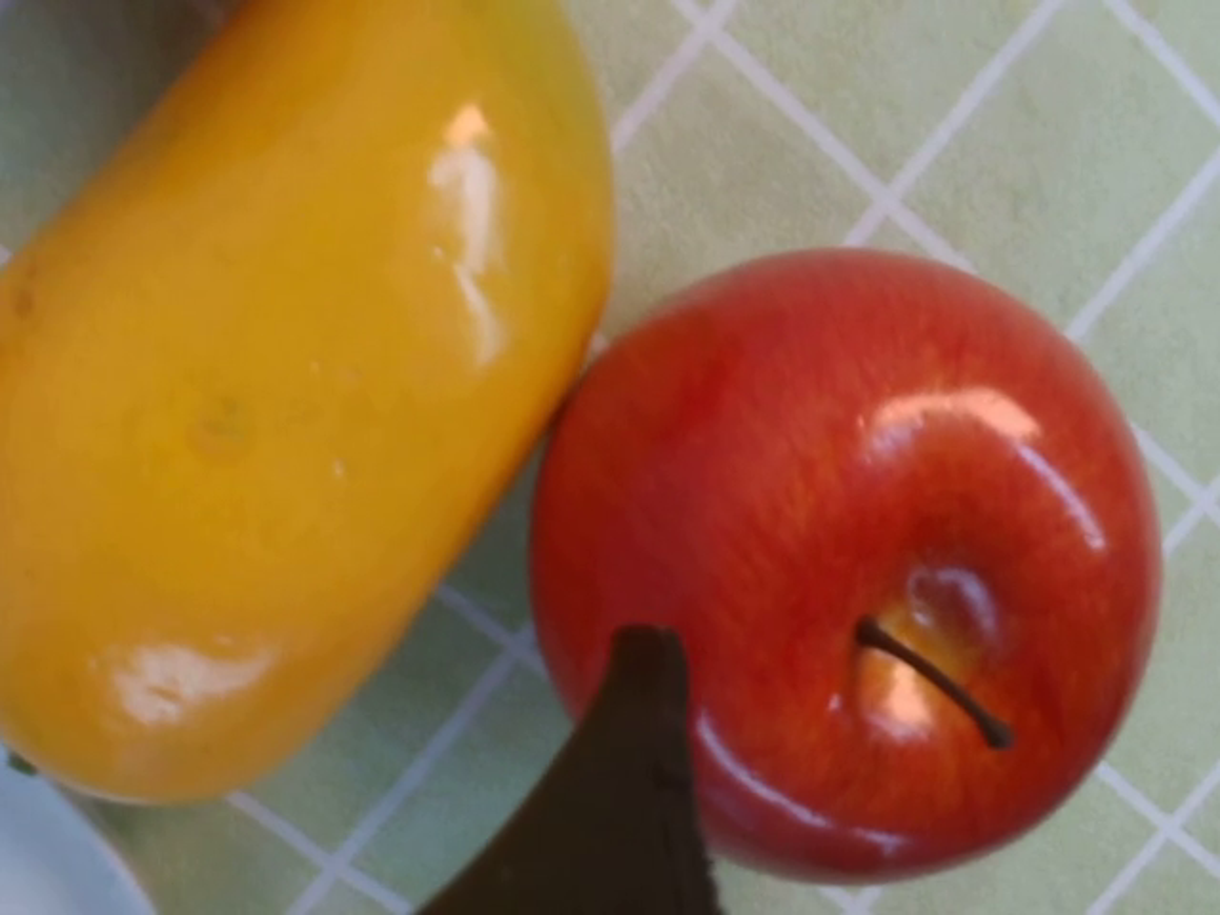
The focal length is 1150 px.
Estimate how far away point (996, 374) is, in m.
0.13
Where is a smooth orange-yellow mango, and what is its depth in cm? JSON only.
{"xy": [267, 384], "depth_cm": 12.7}
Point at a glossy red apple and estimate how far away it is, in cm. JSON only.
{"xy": [851, 553], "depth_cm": 12.9}
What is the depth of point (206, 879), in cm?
19.1
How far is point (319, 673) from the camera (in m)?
0.14
